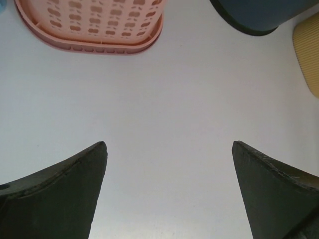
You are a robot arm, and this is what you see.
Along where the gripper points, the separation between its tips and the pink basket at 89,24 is 18.2 centimeters.
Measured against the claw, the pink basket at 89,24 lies left.
